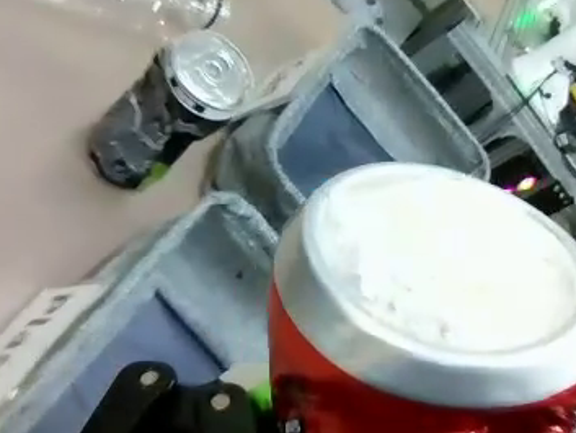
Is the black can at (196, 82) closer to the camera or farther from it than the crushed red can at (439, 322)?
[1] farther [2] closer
[1] farther
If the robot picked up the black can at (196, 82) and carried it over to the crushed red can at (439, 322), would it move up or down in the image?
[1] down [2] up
[1] down
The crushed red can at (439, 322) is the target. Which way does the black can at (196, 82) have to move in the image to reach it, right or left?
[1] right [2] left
[1] right
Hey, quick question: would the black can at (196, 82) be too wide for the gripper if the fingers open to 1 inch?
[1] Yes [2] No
[1] Yes
